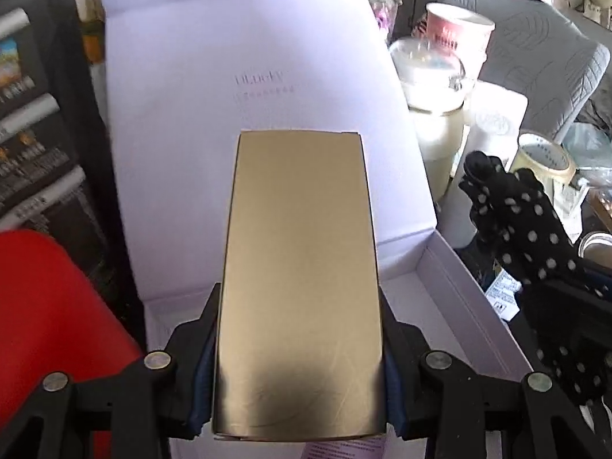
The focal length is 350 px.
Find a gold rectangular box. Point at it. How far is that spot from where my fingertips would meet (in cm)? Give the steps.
Where the fingertips would meet: pixel (293, 293), depth ≈ 13.1 cm
Gold rectangular box: pixel (300, 371), depth ≈ 8.2 cm
Ahead = object depth − fingertip depth = 8.2 − 13.1 = -4.9 cm
Right of the fingertips ≈ 0.2 cm
Down from the fingertips ≈ 0.8 cm
Total distance = √(ahead² + right² + down²) = √((-4.9)² + 0.2² + 0.8²) = 5.0 cm
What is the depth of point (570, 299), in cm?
8.0
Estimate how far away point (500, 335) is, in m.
0.198
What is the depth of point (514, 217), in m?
0.096
